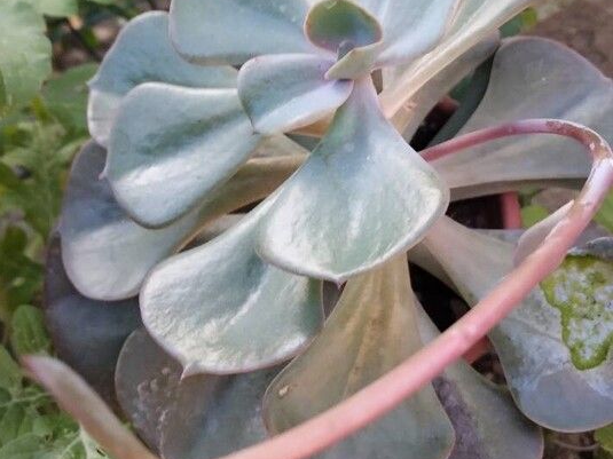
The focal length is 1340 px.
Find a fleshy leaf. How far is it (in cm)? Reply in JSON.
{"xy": [127, 242], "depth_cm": 60.4}
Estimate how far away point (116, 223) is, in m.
0.612
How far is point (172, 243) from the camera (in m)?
0.597
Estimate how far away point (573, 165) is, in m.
0.588
